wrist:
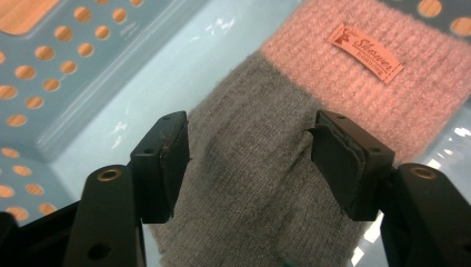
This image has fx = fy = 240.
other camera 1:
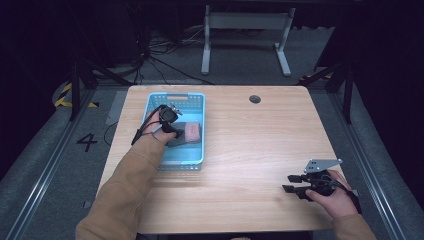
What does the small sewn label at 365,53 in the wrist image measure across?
0.014 m
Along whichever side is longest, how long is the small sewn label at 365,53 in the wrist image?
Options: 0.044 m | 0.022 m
0.044 m
